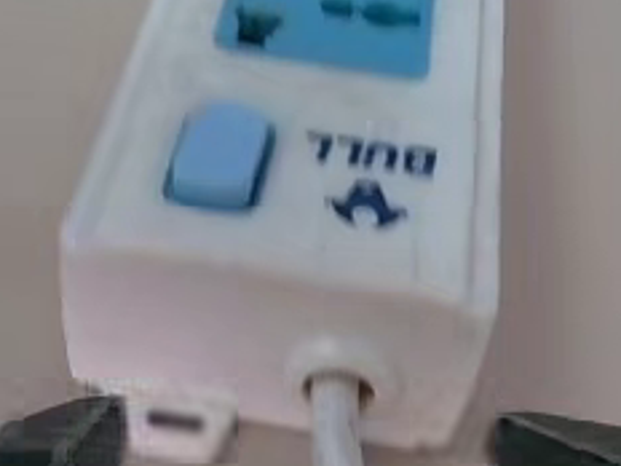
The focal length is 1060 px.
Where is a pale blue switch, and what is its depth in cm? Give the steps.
Position in the image: (223, 148)
Edge pixels: (174, 145), (267, 169)
Apparent size = √((267 - 174)² + (169 - 145)²) = 96 px
True size ≈ 1.4 cm
Distance = focal length × true size / apparent size = 1060 × 1.4 / 96 = 15.5 cm
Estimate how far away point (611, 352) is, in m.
0.201
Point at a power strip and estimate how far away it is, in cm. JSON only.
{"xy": [282, 220], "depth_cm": 15.2}
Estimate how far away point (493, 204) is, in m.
0.164
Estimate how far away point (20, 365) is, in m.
0.186
